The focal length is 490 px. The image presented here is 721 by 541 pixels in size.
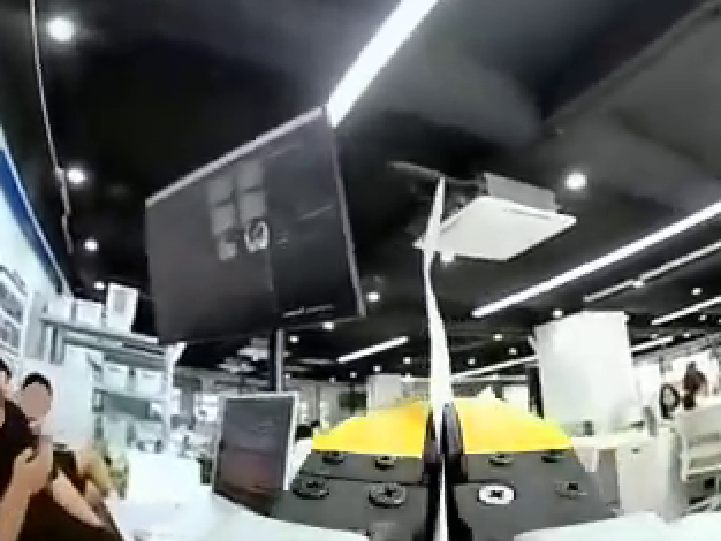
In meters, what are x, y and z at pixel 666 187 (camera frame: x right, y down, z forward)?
(2.560, -0.625, 3.455)

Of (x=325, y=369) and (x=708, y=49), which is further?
(x=325, y=369)

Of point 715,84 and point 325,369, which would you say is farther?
point 325,369

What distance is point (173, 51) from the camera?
2.484 metres

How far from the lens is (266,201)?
0.867 m

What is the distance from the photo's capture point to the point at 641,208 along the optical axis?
3.790 meters

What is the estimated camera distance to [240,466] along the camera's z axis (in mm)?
863

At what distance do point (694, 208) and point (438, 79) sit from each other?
2937 millimetres

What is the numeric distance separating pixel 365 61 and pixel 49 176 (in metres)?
3.163

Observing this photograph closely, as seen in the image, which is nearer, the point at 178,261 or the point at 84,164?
the point at 178,261

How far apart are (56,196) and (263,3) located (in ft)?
9.713

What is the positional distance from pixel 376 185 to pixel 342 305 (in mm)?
3005

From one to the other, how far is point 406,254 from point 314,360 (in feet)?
6.812

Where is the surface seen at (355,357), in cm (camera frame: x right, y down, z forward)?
(-7.6, 109.3, 600.4)

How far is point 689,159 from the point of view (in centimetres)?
309.3

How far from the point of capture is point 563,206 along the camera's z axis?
380.8 centimetres

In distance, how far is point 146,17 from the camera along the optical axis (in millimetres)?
2243

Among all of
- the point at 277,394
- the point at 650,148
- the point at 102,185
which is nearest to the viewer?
the point at 277,394

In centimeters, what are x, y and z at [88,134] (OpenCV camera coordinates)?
(-210.3, -90.9, 317.3)

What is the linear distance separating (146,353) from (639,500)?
463.3 cm

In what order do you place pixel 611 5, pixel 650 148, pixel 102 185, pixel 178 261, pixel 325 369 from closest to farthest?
1. pixel 178 261
2. pixel 611 5
3. pixel 650 148
4. pixel 102 185
5. pixel 325 369

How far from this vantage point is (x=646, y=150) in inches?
119.48

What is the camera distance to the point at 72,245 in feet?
15.451
